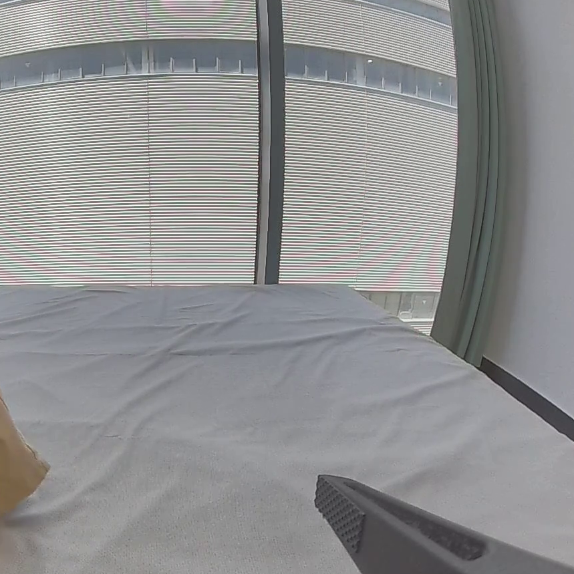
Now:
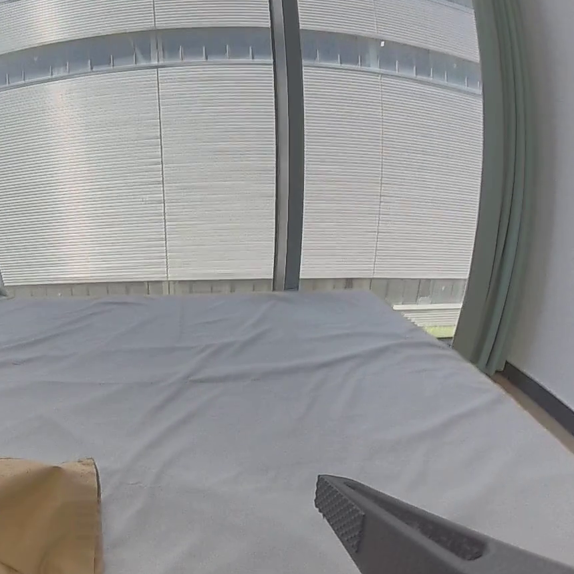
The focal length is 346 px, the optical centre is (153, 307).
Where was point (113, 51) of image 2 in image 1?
[107, 52]
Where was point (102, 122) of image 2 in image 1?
[93, 119]
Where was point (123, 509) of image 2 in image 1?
[103, 457]
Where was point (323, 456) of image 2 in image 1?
[300, 416]
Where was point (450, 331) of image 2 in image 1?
[426, 330]
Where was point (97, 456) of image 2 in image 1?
[78, 415]
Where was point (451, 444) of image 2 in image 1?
[425, 409]
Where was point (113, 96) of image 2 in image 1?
[104, 94]
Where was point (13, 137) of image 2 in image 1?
[6, 130]
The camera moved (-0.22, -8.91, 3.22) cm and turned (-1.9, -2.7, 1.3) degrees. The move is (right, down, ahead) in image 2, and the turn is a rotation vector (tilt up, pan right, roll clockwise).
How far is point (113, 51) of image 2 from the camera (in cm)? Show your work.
Same point in image 1: (107, 52)
Lens distortion: too large to triangulate
Depth by eye ≈ 124.7 cm
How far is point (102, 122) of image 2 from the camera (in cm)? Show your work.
Same point in image 1: (93, 119)
Lens distortion: too large to triangulate
Depth by eye ≈ 134.4 cm
